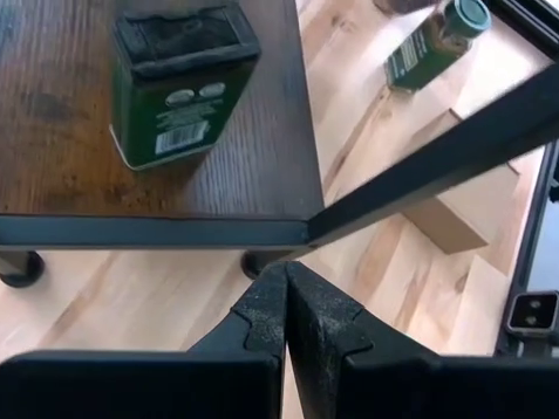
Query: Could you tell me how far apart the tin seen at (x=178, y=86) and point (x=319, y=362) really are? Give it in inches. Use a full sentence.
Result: From the tin seen at (x=178, y=86) to point (x=319, y=362) it is 4.9 in.
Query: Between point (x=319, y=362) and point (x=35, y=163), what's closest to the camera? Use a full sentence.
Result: The nearer to the camera, of point (x=319, y=362) and point (x=35, y=163), is point (x=319, y=362).
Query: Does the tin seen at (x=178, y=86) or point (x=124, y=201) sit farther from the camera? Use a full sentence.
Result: In this photo, of the tin seen at (x=178, y=86) and point (x=124, y=201), the more distant one is point (x=124, y=201).
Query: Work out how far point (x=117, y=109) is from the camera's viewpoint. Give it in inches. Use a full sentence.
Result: Measured from the camera, point (x=117, y=109) is 6.9 in away.
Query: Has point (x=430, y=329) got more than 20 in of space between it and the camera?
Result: Nope
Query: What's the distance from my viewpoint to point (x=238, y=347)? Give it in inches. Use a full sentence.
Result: The estimated depth of point (x=238, y=347) from the camera is 2.4 in.
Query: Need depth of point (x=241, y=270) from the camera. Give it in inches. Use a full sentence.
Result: The z-distance from the camera to point (x=241, y=270) is 12.8 in.
